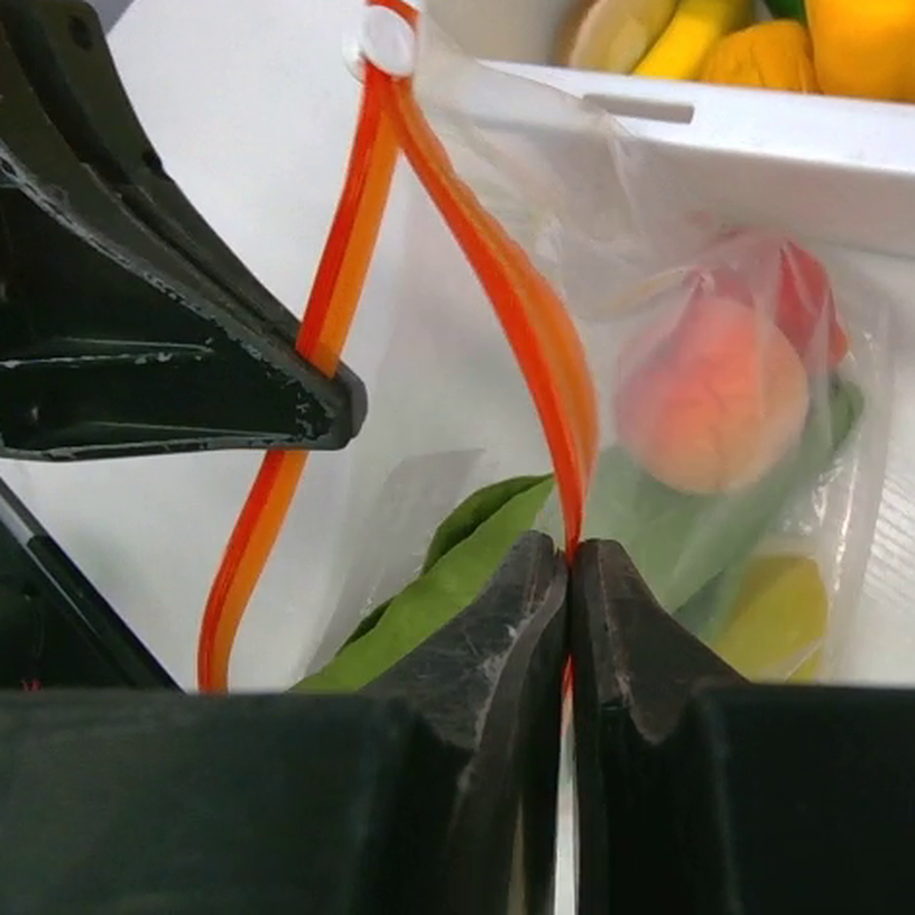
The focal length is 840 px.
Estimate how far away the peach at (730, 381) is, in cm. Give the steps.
Physical size ≈ 6.6 cm
Endpoints: (635, 458), (784, 338)
Apparent size = √((784 - 635)² + (458 - 338)²) = 191 px
Depth = focal length · physical size / apparent size = 840 · 6.6 / 191 = 29.0 cm
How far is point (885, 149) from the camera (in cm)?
24.3
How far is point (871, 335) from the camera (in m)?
0.377
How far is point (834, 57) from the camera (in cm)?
31.4
